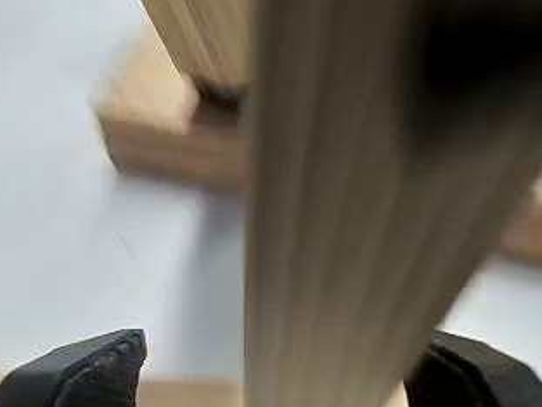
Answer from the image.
Query: Which lies at a shorter distance from the camera: the point at (103, 394) or the point at (205, 217)?
Result: The closer one is the point at (103, 394).
Query: Who's closer to the camera, the point at (115, 264) or the point at (341, 331)?
Result: The point at (341, 331) is closer to the camera.
Query: Farther one, the point at (111, 359) or the point at (225, 238)?
Result: Probably the point at (225, 238).
Query: Let me check the distance from the point at (115, 264) to the point at (103, 394). Give it in centimetres.
Result: Straight line: 9.8 centimeters.
Query: Compute the norm of the vector from the point at (225, 238) to the point at (111, 359). Give it in centimetres.
Result: Just about 9.8 centimeters.
Query: how far is it the point at (205, 217) to the point at (341, 331)
Give it in centimetres.
Result: About 12.3 centimeters.
